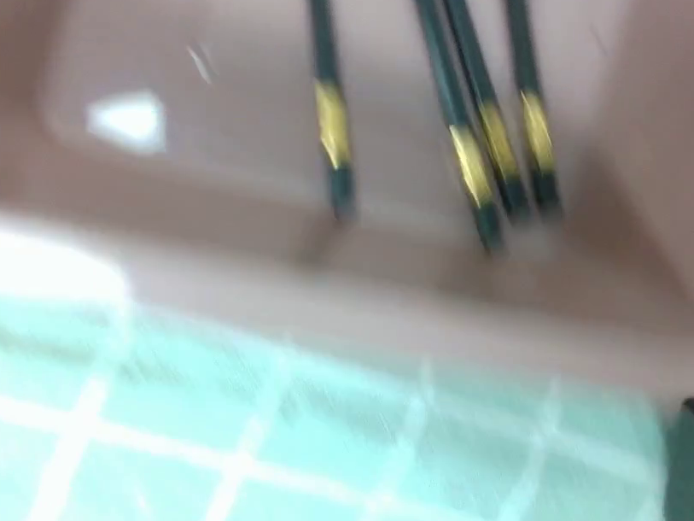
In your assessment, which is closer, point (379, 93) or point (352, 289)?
point (352, 289)

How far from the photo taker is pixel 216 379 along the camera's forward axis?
0.241m

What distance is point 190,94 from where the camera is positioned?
23.7 cm

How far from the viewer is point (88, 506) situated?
23.5 cm

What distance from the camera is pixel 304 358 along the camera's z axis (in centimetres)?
24.6

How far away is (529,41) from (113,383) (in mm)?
170

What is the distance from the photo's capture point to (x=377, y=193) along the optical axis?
24.9 cm

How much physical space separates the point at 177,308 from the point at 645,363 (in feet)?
0.342

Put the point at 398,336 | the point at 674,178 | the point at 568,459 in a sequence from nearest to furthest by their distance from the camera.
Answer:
the point at 398,336 → the point at 674,178 → the point at 568,459

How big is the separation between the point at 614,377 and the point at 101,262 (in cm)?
11.2

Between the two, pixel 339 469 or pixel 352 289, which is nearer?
pixel 352 289

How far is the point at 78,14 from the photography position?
22.9 centimetres

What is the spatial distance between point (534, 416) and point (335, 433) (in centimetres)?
7.0

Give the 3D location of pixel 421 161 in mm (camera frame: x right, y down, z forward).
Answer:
(24, -32, 252)

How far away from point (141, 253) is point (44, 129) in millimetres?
94

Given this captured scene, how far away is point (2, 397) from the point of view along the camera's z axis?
0.755ft

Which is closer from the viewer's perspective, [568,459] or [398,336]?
[398,336]

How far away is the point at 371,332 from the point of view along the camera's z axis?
0.161 metres

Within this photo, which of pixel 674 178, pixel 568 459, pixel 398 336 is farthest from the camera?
pixel 568 459

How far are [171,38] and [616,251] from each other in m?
0.149

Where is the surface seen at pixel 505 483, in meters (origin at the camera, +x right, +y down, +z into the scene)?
(0.054, 0.077, 0.261)

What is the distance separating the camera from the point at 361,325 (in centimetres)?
16.1

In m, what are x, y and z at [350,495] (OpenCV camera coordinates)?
(0.001, 0.076, 0.251)
